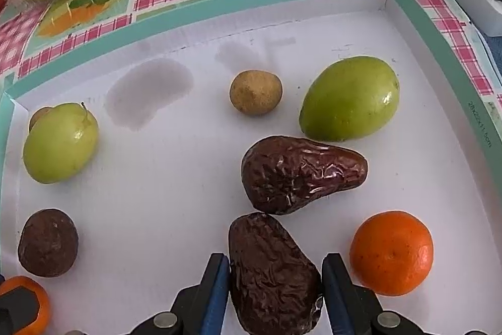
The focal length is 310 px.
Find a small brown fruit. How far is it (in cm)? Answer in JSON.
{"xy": [255, 92], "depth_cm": 14.6}
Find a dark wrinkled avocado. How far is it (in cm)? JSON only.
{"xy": [274, 280], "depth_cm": 10.9}
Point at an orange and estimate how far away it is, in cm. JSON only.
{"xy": [391, 253], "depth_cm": 11.1}
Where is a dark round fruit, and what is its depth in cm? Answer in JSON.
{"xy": [47, 243], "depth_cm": 11.8}
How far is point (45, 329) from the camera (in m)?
0.129
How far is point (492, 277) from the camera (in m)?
0.129
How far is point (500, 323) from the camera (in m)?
0.121
